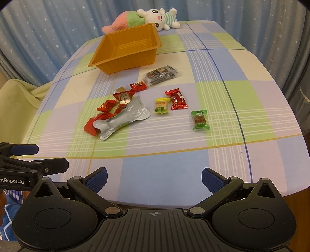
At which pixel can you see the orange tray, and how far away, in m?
(126, 64), 0.380 m

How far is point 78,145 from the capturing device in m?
0.293

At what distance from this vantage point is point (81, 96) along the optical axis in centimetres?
38.7

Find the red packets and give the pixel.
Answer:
(90, 125)

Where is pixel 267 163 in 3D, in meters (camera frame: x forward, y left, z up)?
(0.192, -0.197, -0.051)

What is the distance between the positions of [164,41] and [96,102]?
0.355 m

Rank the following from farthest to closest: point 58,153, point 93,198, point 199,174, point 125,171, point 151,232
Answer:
point 58,153 → point 125,171 → point 199,174 → point 93,198 → point 151,232

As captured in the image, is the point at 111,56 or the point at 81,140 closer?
the point at 81,140

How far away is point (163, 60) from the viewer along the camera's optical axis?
1.321 ft

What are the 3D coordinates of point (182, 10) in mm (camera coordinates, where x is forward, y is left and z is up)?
(626, -166, 744)

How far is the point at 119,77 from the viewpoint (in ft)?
1.297

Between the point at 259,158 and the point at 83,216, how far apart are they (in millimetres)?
262

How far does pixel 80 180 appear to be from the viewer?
0.281 ft

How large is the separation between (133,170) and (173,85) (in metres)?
0.216

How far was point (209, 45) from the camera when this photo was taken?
1.356 feet

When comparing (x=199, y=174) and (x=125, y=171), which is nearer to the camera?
(x=199, y=174)

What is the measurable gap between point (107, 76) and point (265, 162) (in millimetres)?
466

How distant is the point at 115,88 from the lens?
36.9 cm

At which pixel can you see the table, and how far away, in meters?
(252, 81), 0.295 meters

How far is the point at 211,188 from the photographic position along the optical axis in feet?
0.349
